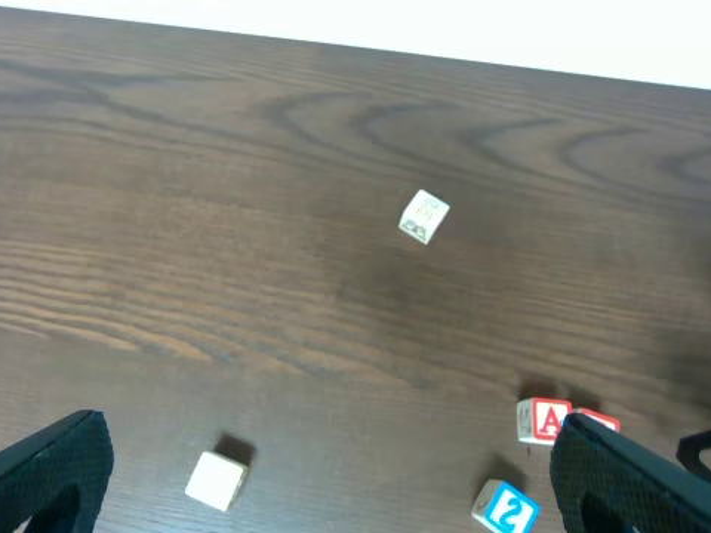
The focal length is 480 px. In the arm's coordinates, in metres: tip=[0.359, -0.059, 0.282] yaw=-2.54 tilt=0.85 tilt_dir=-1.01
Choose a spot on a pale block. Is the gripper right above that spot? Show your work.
Pale block: at (424, 213)
Where the gripper would land: (308, 460)
Offset right in the picture ≈ 0.093 m
Offset up in the picture ≈ 0.196 m
Picture right, in the arm's axes = (cos(yaw), sin(yaw)) = (cos(-2.54), sin(-2.54)) = (-0.824, -0.566)
Picture up, in the arm's axes = (-sin(yaw), cos(yaw)) = (0.566, -0.824)
Move = offset right × picture right + offset up × picture up = 0.093 × (-0.824, -0.566) + 0.196 × (0.566, -0.824) = (0.034, -0.214) m
Target = tip + move = (0.359, -0.059) + (0.034, -0.214) = (0.393, -0.273) m
Length of the move = √(0.034² + (-0.214)²) = 0.217 m
Lined up (within 0.02 m)? 0.217 ≥ 0.02, so no
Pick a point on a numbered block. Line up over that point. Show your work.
Numbered block: at (504, 508)
Where the gripper would land: (308, 460)
Offset right in the picture ≈ 0.134 m
Offset up in the picture ≈ -0.030 m
Picture right, in the arm's axes = (cos(yaw), sin(yaw)) = (cos(-2.54), sin(-2.54)) = (-0.824, -0.566)
Picture up, in the arm's axes = (-sin(yaw), cos(yaw)) = (0.566, -0.824)
Move = offset right × picture right + offset up × picture up = 0.134 × (-0.824, -0.566) + (-0.030) × (0.566, -0.824) = (-0.127, -0.051) m
Target = tip + move = (0.359, -0.059) + (-0.127, -0.051) = (0.232, -0.110) m
Length of the move = √((-0.127)² + (-0.051)²) = 0.137 m
Lined up to begin with (within 0.02 m)? 0.137 ≥ 0.02, so no
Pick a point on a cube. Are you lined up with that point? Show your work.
Cube: at (539, 413)
Where the gripper would land: (308, 460)
Offset right in the picture ≈ 0.168 m
Offset up in the picture ≈ 0.033 m
Picture right, in the arm's axes = (cos(yaw), sin(yaw)) = (cos(-2.54), sin(-2.54)) = (-0.824, -0.566)
Picture up, in the arm's axes = (-sin(yaw), cos(yaw)) = (0.566, -0.824)
Move = offset right × picture right + offset up × picture up = 0.168 × (-0.824, -0.566) + 0.033 × (0.566, -0.824) = (-0.120, -0.122) m
Target = tip + move = (0.359, -0.059) + (-0.120, -0.122) = (0.239, -0.181) m
Length of the move = √((-0.120)² + (-0.122)²) = 0.171 m
Lined up (within 0.02 m)? 0.171 ≥ 0.02, so no
